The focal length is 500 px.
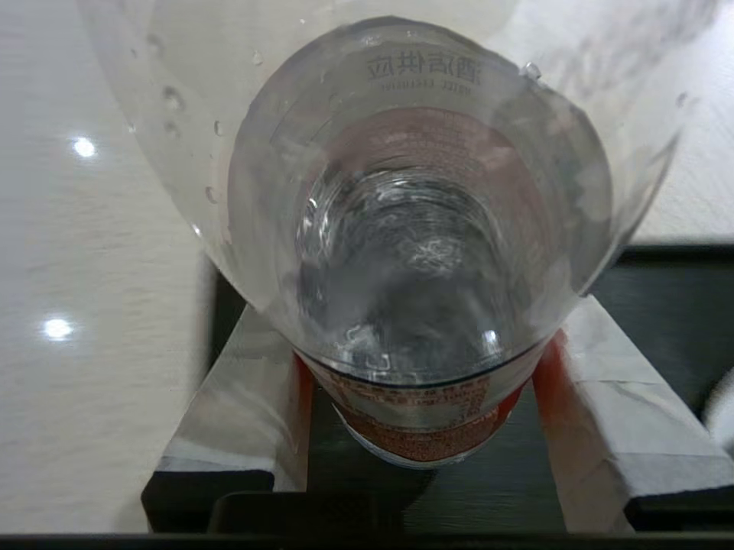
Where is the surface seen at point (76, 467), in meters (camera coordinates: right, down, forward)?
(-0.127, 0.084, 0.215)

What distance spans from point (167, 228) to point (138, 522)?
0.138 meters

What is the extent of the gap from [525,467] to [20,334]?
0.241 meters

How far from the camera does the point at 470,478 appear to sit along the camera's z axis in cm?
20.8

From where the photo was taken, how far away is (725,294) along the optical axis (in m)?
0.234

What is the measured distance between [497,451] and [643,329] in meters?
0.089

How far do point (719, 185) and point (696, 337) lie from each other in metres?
0.091

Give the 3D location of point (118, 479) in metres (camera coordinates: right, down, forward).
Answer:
(-0.108, 0.089, 0.213)

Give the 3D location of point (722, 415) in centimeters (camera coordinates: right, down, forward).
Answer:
(14.7, 5.8, 20.5)

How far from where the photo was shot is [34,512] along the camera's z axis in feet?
0.685

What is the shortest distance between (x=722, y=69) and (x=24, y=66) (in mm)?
414

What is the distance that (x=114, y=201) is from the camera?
0.264 metres

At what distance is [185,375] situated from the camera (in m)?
0.229

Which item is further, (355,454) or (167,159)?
(167,159)

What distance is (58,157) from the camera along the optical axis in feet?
0.898

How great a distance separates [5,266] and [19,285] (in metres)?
0.014

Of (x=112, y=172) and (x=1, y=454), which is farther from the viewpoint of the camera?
(x=112, y=172)

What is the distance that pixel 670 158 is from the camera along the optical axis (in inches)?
10.44

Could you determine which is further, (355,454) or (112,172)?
(112,172)

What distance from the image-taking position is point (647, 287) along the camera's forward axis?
237mm

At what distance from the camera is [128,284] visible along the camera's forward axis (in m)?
0.246
